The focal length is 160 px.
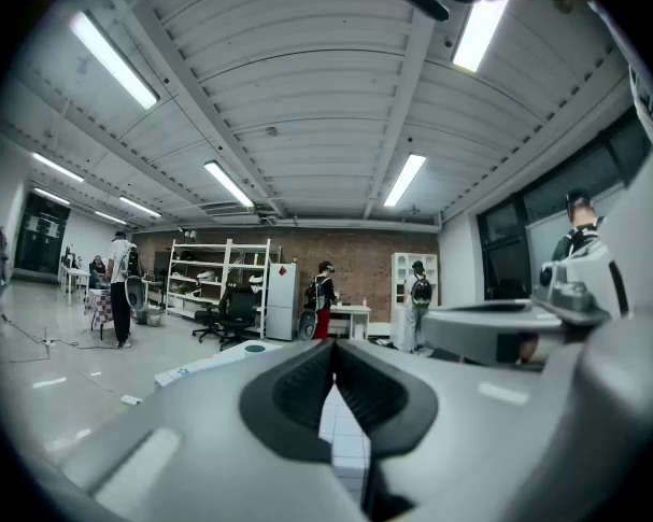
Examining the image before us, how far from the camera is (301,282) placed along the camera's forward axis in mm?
3571

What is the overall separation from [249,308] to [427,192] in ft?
12.666

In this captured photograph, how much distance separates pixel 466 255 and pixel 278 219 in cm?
394.4

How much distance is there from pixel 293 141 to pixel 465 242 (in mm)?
3383

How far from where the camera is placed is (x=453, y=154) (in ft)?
5.179

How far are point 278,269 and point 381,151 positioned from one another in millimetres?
2598

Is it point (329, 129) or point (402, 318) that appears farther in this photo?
point (402, 318)

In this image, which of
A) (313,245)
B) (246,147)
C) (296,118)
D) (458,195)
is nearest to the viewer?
(296,118)

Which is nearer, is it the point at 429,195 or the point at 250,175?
the point at 250,175

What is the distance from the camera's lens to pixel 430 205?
9.590ft

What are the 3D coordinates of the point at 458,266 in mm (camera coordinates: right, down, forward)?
(2643, 114, 2707)

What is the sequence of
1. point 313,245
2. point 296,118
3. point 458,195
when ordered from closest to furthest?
point 296,118
point 458,195
point 313,245

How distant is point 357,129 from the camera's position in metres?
1.521

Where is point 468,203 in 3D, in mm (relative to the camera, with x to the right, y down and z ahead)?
(2558, -1030, 2267)

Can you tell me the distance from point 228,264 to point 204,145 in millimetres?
2243

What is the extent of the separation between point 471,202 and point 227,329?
510.6 cm

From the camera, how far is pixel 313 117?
1.398 metres

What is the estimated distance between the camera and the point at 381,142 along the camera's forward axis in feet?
5.456

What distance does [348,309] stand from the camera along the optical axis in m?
2.975

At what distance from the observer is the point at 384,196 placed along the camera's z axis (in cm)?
285.3

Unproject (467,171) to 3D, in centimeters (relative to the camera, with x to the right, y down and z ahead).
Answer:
(213.9, -136.2, 179.8)

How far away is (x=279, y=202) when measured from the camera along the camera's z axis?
3.274m
